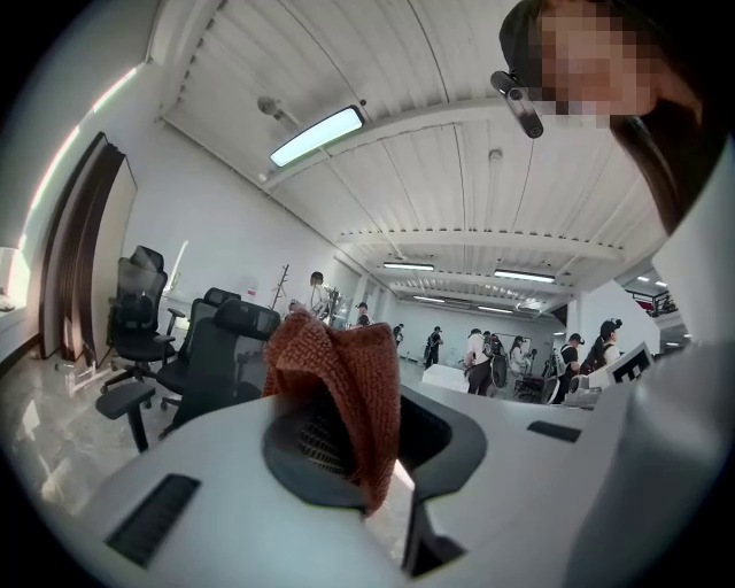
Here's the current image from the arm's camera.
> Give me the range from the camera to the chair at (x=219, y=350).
I'd say 0.68 metres.
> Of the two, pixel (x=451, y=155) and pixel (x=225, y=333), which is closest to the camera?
pixel (x=225, y=333)
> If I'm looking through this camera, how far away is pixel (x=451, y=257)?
Roughly 3.64 metres.
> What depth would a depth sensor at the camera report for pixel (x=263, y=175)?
Approximately 2.32 metres.
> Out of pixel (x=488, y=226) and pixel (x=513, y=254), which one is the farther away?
I think pixel (x=513, y=254).
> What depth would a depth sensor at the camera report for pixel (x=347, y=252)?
I'd say 4.59 metres.
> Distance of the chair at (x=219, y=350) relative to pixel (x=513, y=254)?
approx 4.15 metres
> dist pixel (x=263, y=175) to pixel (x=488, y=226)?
Approximately 3.76 metres.
